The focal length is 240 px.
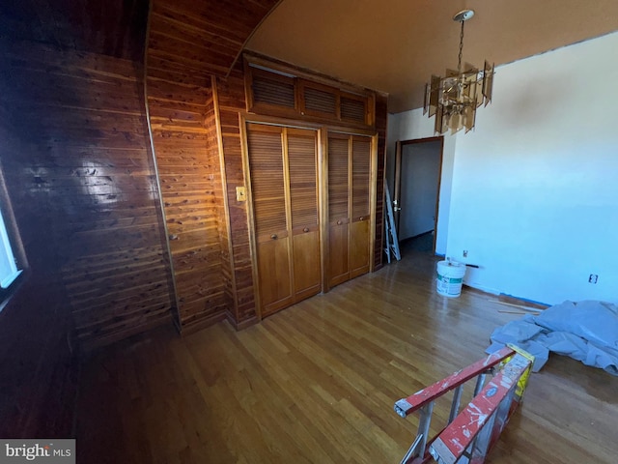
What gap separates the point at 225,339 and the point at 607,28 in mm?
4347

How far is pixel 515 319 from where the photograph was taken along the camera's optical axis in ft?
8.09

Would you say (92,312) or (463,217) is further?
(463,217)

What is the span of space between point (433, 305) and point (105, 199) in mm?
3489

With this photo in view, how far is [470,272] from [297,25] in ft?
11.3

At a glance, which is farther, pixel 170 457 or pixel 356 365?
pixel 356 365

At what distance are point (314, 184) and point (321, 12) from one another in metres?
1.50

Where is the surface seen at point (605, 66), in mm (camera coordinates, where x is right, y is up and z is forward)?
(2682, 1496, 2164)

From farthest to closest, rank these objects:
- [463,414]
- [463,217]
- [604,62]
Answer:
[463,217]
[604,62]
[463,414]

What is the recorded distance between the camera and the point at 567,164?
2.46 metres

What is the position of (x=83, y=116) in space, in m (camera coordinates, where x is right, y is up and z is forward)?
(-1.81, 0.93, 1.92)

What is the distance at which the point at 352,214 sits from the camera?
333 cm

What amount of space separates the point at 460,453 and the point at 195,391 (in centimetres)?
167

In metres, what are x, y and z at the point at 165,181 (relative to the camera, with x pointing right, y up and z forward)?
(-1.25, 0.44, 2.09)

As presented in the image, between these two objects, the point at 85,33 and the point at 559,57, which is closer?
the point at 85,33

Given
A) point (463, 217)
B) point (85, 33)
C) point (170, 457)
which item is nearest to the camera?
point (170, 457)

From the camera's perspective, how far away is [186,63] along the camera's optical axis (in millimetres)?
1810

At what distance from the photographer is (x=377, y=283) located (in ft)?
11.2

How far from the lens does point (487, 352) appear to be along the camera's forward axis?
2.02 meters

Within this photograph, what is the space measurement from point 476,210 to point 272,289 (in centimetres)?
279

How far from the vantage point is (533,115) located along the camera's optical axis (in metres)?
2.60

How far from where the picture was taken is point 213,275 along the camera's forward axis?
250cm

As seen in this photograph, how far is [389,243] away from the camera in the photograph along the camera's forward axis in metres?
4.27
